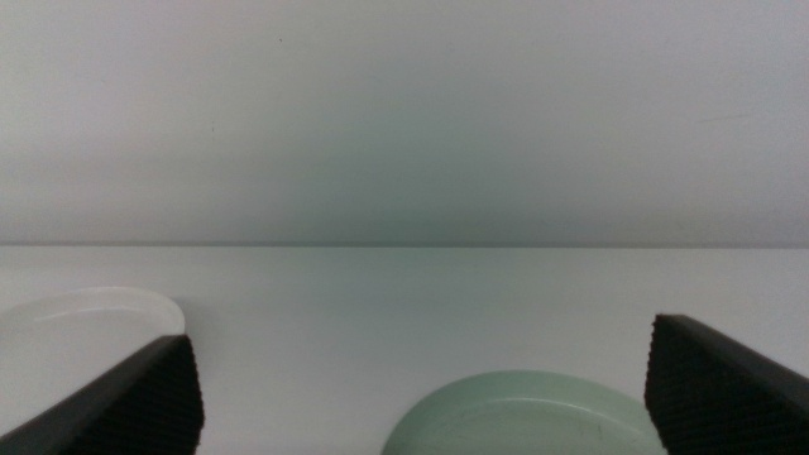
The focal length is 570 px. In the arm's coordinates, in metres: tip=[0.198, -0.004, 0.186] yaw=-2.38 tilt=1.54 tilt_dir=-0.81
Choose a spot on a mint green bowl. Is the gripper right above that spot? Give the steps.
Mint green bowl: at (503, 412)
Spot straight below the gripper: below the image
Gap right in the image: about 0.065 m
Gap up in the image: about 0.224 m
Image right, in the arm's axes = (cos(yaw), sin(yaw)) = (cos(-2.38), sin(-2.38)) = (-0.724, -0.690)
Image up, in the arm's axes = (-sin(yaw), cos(yaw)) = (0.690, -0.724)
Move = gap right * image right + gap up * image up = 0.065 * (-0.724, -0.690) + 0.224 * (0.690, -0.724) = (0.108, -0.207) m
Goal = tip + move = (0.198, -0.004) + (0.108, -0.207) = (0.306, -0.211) m
Length of the move = sqrt(0.108^2 + (-0.207)^2) = 0.233 m
Lined up (within 0.02 m)? 0.233 >= 0.02, so no
